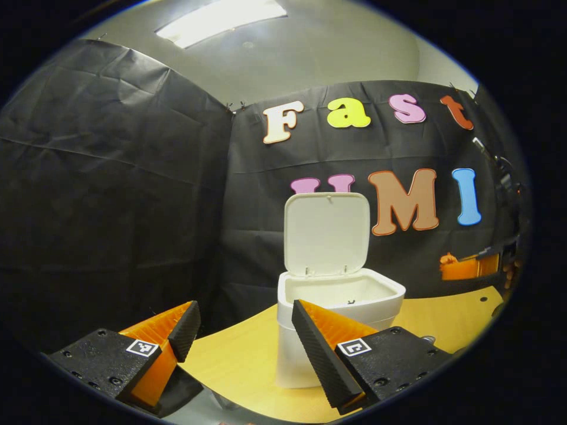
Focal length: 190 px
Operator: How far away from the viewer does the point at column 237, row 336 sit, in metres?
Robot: About 0.399 m.
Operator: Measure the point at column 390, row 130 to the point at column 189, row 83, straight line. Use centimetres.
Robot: About 103.7 cm.
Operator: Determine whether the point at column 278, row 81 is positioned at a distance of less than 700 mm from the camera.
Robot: No.
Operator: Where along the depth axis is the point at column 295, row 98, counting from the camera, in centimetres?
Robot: About 93.6 cm.
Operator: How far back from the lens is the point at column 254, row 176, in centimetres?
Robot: About 99.9 cm.
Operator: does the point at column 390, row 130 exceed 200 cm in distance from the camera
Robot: No.
